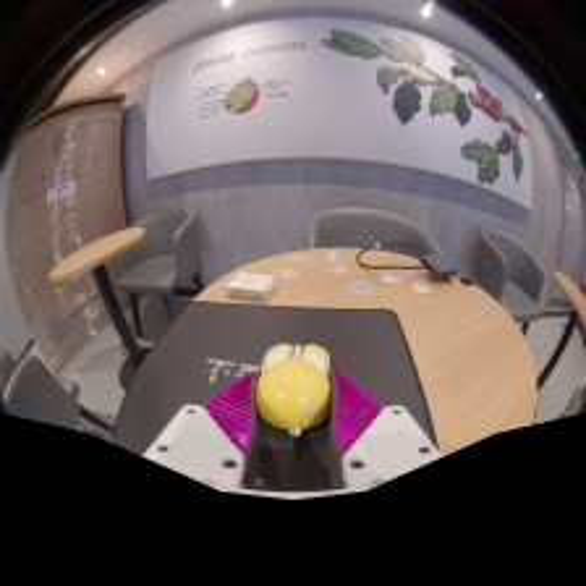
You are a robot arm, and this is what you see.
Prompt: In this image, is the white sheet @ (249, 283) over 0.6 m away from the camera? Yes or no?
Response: no

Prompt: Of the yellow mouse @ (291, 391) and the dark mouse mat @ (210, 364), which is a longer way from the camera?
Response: the dark mouse mat

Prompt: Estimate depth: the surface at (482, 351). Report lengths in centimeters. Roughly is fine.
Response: 21 cm

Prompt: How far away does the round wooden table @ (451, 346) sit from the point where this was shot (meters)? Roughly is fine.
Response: 0.23 m

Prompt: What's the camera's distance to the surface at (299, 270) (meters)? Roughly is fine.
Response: 0.42 m

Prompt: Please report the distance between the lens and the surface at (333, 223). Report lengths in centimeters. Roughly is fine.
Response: 106 cm

